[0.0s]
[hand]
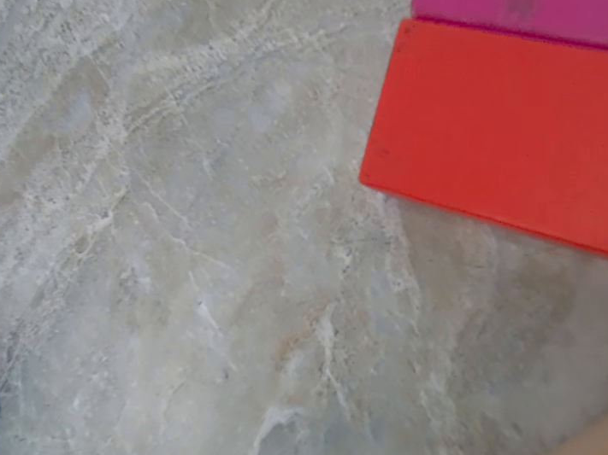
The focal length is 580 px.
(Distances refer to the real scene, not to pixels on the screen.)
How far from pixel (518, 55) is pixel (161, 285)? ~9.6 cm
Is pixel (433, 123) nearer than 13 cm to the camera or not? Yes
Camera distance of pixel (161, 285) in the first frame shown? ~14.6 cm
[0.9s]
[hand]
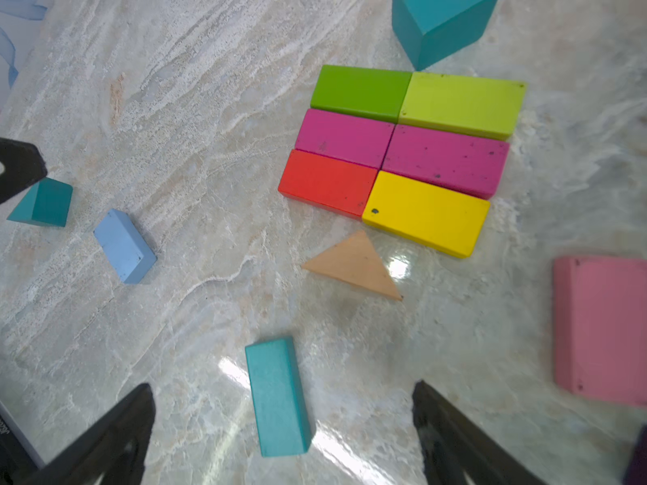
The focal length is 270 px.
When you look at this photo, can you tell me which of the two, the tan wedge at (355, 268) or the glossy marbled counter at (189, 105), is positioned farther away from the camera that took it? The glossy marbled counter
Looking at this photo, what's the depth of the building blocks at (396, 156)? ~17.4 cm
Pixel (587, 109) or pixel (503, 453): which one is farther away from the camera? Pixel (587, 109)
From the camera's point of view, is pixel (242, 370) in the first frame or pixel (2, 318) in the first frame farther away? Pixel (2, 318) in the first frame
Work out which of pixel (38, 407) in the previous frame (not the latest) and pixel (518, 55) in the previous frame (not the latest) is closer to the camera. Pixel (518, 55) in the previous frame (not the latest)
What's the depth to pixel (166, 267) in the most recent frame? ~21.1 cm
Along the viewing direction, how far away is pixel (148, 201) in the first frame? ~15.1 cm
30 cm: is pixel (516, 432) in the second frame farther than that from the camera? No
